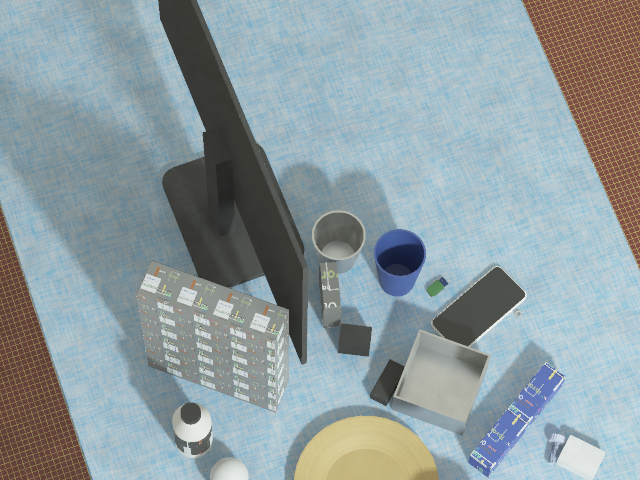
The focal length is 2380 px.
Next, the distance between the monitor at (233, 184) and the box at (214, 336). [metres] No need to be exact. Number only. 0.3
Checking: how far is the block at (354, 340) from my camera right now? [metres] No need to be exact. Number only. 3.6
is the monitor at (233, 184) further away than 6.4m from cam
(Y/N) N
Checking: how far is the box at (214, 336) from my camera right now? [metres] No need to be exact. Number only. 3.4
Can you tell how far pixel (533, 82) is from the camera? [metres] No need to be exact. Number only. 3.8
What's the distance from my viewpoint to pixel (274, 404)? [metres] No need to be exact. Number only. 3.6
